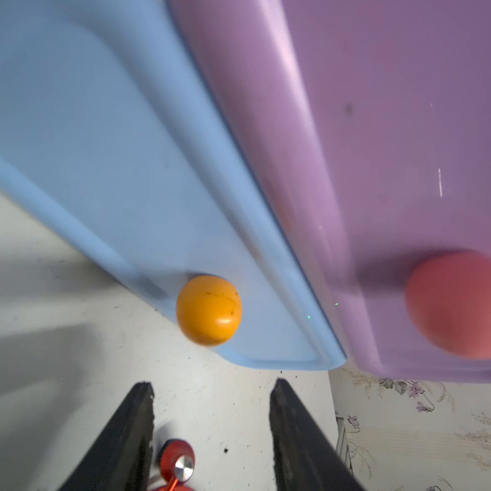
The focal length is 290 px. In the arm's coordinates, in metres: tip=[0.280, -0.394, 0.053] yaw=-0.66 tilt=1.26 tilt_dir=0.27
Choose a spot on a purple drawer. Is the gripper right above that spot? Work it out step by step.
Purple drawer: pixel (425, 105)
Spot straight below the gripper: (117, 389)
Gap right in the picture ≈ -0.043 m (measured in the arm's xy plane; from this camera angle, the point appears right of the landing spot)
Gap up in the picture ≈ 0.047 m
Picture right, in the arm's axes = (cos(yaw), sin(yaw)) = (cos(-0.66), sin(-0.66)) = (0.790, -0.613)
Picture up, in the arm's axes = (-sin(yaw), cos(yaw)) = (0.613, 0.790)
Move = gap right · picture right + gap up · picture up = -0.043 · (0.790, -0.613) + 0.047 · (0.613, 0.790) = (-0.005, 0.063) m
Goal = tip + move = (0.280, -0.394) + (-0.005, 0.063) = (0.275, -0.331) m
Distance to move = √((-0.005)² + 0.063²) = 0.063 m
Lined up (within 0.02 m)? 0.063 ≥ 0.02, so no
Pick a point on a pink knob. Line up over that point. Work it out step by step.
Pink knob: pixel (468, 300)
Spot straight below the gripper: (117, 389)
Gap right in the picture ≈ -0.010 m (measured in the arm's xy plane; from this camera angle, the point appears right of the landing spot)
Gap up in the picture ≈ 0.020 m
Picture right, in the arm's axes = (cos(yaw), sin(yaw)) = (cos(-0.66), sin(-0.66)) = (0.790, -0.613)
Picture up, in the arm's axes = (-sin(yaw), cos(yaw)) = (0.613, 0.790)
Move = gap right · picture right + gap up · picture up = -0.010 · (0.790, -0.613) + 0.020 · (0.613, 0.790) = (0.004, 0.022) m
Goal = tip + move = (0.280, -0.394) + (0.004, 0.022) = (0.284, -0.372) m
Distance to move = √(0.004² + 0.022²) = 0.022 m
Lined up already (within 0.02 m)? 0.022 ≥ 0.02, so no
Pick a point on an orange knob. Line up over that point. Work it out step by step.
Orange knob: pixel (208, 305)
Spot straight below the gripper: (117, 389)
Gap right in the picture ≈ -0.009 m (measured in the arm's xy plane; from this camera angle, the point appears right of the landing spot)
Gap up in the picture ≈ 0.025 m
Picture right, in the arm's axes = (cos(yaw), sin(yaw)) = (cos(-0.66), sin(-0.66)) = (0.790, -0.613)
Picture up, in the arm's axes = (-sin(yaw), cos(yaw)) = (0.613, 0.790)
Move = gap right · picture right + gap up · picture up = -0.009 · (0.790, -0.613) + 0.025 · (0.613, 0.790) = (0.008, 0.025) m
Goal = tip + move = (0.280, -0.394) + (0.008, 0.025) = (0.288, -0.369) m
Distance to move = √(0.008² + 0.025²) = 0.026 m
Lined up already (within 0.02 m)? 0.026 ≥ 0.02, so no
